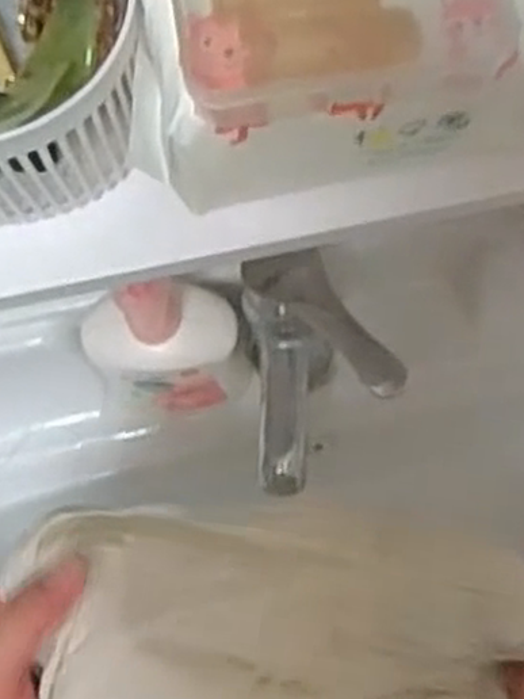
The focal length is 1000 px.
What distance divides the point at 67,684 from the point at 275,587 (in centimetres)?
10.4

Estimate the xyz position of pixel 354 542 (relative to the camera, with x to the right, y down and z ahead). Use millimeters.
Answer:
(47, 96, 515)

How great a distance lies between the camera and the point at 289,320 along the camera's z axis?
1.924 ft

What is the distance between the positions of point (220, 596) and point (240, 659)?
0.03 meters

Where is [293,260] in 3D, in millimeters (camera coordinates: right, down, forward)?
(18, -51, 560)

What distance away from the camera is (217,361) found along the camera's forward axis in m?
0.63

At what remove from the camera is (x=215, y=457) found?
0.70m

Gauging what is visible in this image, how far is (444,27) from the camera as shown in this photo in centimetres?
29.9

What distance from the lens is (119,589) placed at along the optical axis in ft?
1.36

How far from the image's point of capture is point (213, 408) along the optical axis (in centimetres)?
69.9

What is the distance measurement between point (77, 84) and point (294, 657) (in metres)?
0.29

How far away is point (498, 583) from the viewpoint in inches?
21.24

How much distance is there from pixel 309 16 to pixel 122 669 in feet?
0.87

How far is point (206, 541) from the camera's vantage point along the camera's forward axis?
460 millimetres

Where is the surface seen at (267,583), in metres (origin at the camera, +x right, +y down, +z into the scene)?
(0.004, 0.105, 0.470)

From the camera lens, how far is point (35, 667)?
40.8 cm
